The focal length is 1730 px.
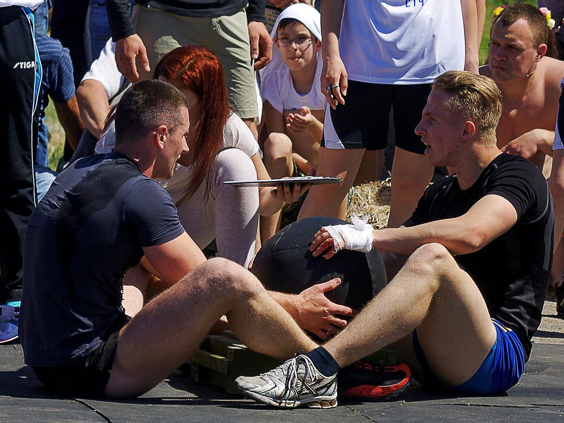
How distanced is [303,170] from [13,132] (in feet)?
15.1

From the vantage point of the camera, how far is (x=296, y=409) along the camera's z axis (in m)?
6.38

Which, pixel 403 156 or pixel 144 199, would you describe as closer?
pixel 144 199

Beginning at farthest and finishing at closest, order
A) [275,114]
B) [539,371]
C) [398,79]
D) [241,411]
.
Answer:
[275,114]
[398,79]
[539,371]
[241,411]

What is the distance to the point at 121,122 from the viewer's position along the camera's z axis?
670cm

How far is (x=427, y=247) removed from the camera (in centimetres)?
663

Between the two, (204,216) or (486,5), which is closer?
(204,216)

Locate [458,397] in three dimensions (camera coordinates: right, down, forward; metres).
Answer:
(0.72, 0.76, 7.11)

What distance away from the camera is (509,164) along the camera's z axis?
286 inches

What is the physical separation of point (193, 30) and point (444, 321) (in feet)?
14.5

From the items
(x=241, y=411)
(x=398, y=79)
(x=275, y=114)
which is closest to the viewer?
(x=241, y=411)

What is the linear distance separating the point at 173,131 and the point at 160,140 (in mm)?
87

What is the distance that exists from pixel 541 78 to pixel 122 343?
6065 mm

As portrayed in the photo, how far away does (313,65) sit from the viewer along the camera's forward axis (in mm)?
14000

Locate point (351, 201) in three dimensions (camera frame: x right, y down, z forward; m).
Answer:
(0.55, -0.08, 13.82)

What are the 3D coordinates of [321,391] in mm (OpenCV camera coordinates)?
(147, 666, 6399)

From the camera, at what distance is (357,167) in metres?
10.3

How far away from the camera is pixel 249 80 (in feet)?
36.8

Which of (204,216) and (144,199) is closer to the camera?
(144,199)

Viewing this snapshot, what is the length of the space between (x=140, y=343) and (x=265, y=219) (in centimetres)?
526

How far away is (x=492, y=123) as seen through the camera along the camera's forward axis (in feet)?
24.9

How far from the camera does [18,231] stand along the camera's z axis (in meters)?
9.14

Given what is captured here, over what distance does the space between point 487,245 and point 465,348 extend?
648 mm
